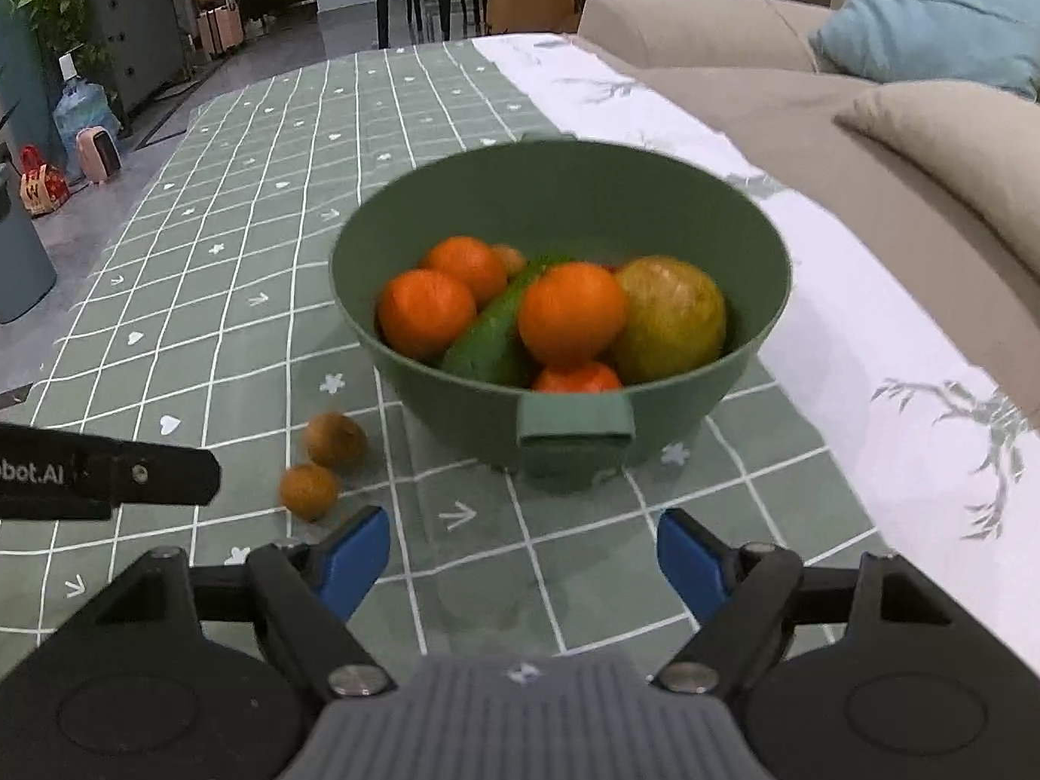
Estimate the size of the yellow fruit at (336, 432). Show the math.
Real size: about 2.4 cm
Edges: (336, 413), (336, 467)
Apparent size = 467 - 413 = 54 px
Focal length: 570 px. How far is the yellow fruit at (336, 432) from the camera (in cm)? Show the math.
Depth = focal length * real size / apparent size = 570 * 2.4 / 54 = 25.3 cm
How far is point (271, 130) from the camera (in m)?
0.585
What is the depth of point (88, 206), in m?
1.533
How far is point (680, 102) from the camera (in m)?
0.588
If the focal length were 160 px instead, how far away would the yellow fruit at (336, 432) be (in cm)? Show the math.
Depth = focal length * real size / apparent size = 160 * 2.4 / 54 = 7.1 cm
